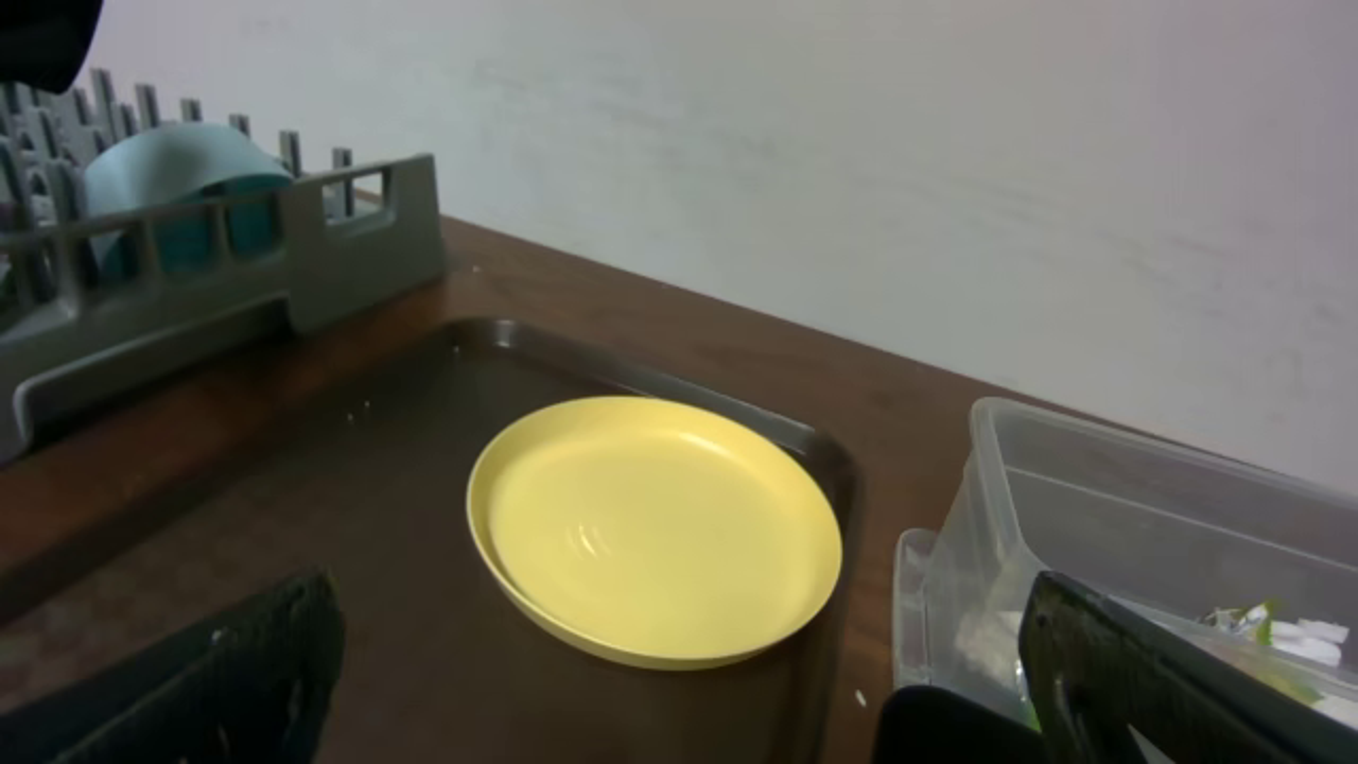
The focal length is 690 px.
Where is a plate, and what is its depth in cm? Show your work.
Position in the image: (652, 521)
Endpoints: (470, 488), (834, 579)
Apparent span = √((834 − 470)² + (579 − 488)²) = 375 px
Physical span ≈ 18.0 cm
Distance = focal length × physical span ÷ apparent span = 690 × 18.0 ÷ 375 = 33.1 cm
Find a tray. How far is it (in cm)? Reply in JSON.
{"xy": [332, 497], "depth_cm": 33.2}
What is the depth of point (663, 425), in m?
0.413
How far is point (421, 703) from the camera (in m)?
0.252
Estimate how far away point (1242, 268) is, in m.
0.493
